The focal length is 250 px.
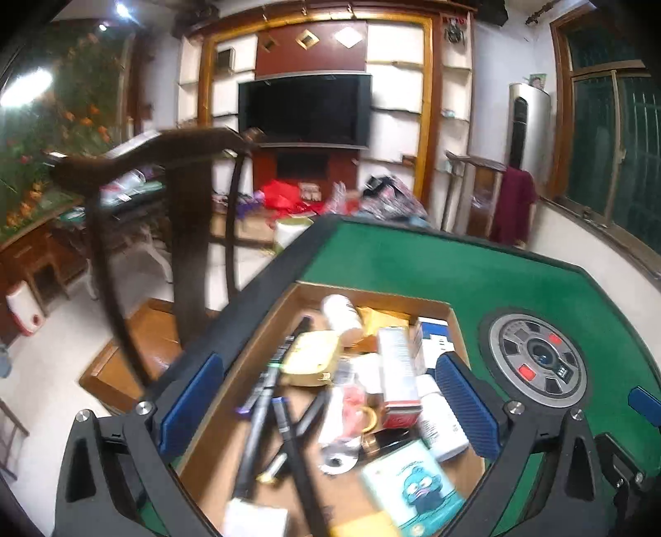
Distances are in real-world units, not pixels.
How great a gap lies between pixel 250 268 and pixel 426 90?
2082 mm

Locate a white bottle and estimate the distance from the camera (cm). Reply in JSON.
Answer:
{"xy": [440, 426], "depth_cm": 16.1}

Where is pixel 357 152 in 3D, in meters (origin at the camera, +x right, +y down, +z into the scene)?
(0.240, -1.113, 2.038)

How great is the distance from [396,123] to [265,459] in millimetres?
2324

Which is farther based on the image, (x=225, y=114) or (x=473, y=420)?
(x=225, y=114)

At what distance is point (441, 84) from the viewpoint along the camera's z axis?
4.854 ft

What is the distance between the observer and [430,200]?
2081mm

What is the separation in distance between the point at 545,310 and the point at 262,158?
2.50m

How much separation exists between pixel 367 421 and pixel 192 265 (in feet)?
1.19

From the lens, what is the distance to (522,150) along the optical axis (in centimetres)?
127.8

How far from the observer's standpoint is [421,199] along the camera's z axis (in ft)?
6.66

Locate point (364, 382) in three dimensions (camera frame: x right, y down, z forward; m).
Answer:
(0.031, 0.092, 0.210)

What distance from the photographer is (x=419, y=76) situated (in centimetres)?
154.3

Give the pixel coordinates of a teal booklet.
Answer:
[417,492]

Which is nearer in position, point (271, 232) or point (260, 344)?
point (260, 344)

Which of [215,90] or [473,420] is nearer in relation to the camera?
[473,420]

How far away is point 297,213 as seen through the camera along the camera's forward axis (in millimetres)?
2119

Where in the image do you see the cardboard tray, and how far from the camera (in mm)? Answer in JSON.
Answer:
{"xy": [438, 308], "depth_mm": 296}

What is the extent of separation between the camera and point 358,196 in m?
2.07

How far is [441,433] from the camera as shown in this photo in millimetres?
155
